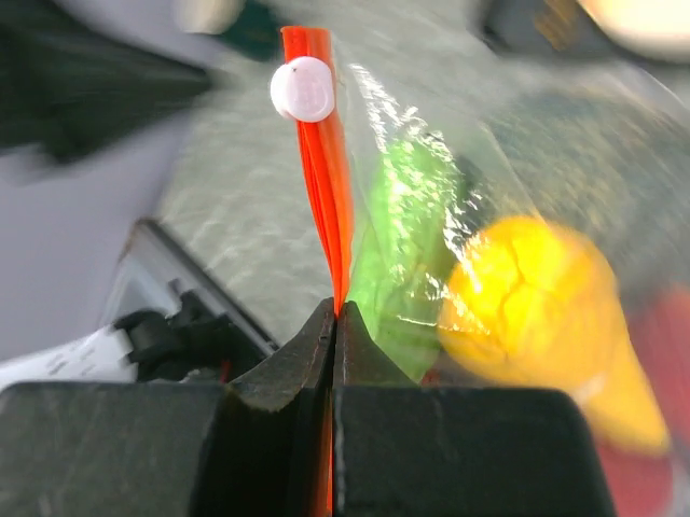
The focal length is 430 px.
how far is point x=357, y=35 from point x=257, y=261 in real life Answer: 32.3 cm
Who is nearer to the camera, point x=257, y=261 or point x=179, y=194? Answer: point x=257, y=261
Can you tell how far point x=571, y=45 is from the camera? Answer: 38.4 cm
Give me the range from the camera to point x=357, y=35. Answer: 52.2 cm
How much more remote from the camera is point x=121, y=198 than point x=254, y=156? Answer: 10.2 cm
